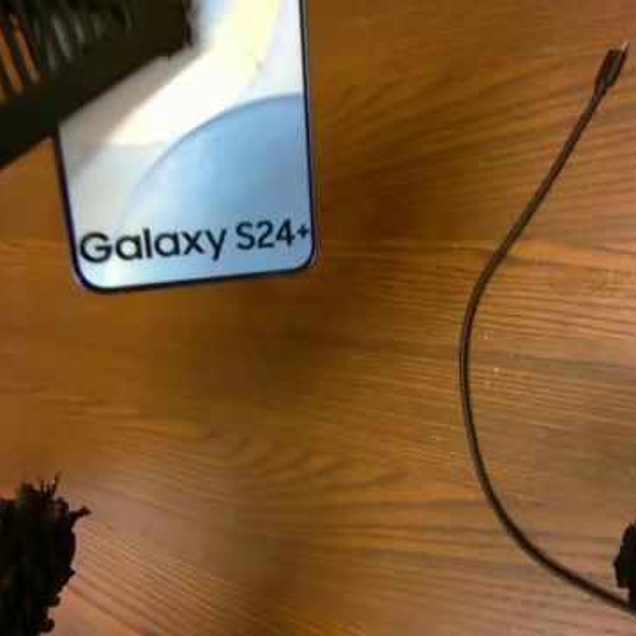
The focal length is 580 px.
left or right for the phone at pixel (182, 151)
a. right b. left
b

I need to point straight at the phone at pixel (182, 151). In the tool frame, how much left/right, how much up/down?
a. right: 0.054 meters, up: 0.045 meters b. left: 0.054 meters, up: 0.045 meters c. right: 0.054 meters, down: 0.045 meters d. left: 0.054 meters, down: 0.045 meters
b

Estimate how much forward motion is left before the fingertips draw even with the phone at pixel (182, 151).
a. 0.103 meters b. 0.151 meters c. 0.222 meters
a

